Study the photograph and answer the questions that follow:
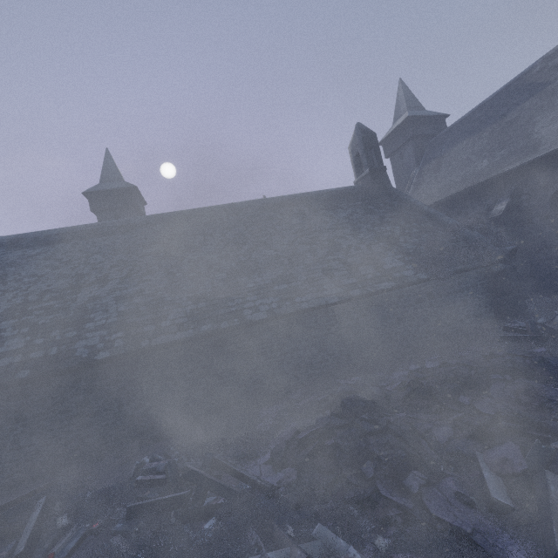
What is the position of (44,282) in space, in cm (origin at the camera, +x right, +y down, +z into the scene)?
(-923, 15, 1096)

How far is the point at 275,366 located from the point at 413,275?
21.5ft

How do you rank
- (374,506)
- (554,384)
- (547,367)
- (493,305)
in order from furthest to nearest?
1. (493,305)
2. (547,367)
3. (554,384)
4. (374,506)

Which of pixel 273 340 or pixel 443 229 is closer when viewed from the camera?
pixel 273 340

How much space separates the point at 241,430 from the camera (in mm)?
7121

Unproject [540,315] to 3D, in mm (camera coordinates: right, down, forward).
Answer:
(10682, 1475, 11375)

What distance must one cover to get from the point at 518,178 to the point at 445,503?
17302mm

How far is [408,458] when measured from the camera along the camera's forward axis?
14.8ft

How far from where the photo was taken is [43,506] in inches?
225

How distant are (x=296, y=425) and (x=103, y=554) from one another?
4255mm

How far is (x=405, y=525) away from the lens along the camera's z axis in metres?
3.76

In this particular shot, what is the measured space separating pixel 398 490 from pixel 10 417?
9.87 metres

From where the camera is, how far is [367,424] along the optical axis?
5.50 metres

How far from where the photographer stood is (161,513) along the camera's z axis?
5.09 meters

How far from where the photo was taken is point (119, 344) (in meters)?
8.56

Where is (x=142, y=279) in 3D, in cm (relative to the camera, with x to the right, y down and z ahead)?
(-535, 2, 1095)

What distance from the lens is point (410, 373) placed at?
761cm

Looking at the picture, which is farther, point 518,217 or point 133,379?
point 518,217

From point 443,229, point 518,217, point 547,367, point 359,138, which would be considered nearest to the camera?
point 547,367

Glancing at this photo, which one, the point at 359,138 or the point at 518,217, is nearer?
the point at 518,217

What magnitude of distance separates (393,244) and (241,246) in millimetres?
6962

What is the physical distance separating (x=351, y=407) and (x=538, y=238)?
1501cm

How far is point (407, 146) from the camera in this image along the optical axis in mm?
24719
